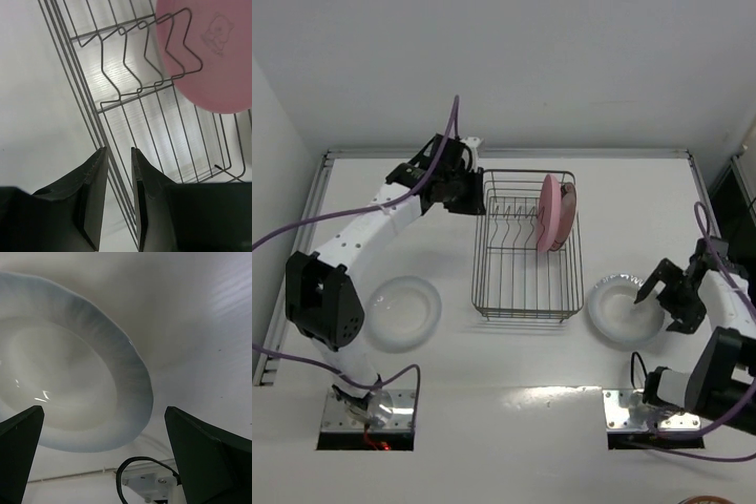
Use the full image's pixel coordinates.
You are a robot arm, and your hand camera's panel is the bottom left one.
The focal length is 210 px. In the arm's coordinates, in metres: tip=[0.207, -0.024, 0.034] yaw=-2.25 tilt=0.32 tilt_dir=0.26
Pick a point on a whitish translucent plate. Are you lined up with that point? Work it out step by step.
Whitish translucent plate: at (40, 357)
Spot straight below the gripper: (111, 385)
Error right in the image ~ -0.074 m
Error up in the image ~ 0.006 m
Image right, in the arm's axes = (cos(yaw), sin(yaw)) = (cos(-2.25), sin(-2.25)) = (-0.628, -0.778)
Image up, in the arm's axes = (-sin(yaw), cos(yaw)) = (0.778, -0.628)
Move = error right * image right + error up * image up = -0.074 * (-0.628, -0.778) + 0.006 * (0.778, -0.628) = (0.051, 0.054) m
New position = tip + move = (0.207, -0.024) + (0.051, 0.054) = (0.258, 0.030) m
Length of the move = sqrt(0.051**2 + 0.054**2) = 0.074 m
Lined up (within 0.02 m)? 0.074 >= 0.02, so no
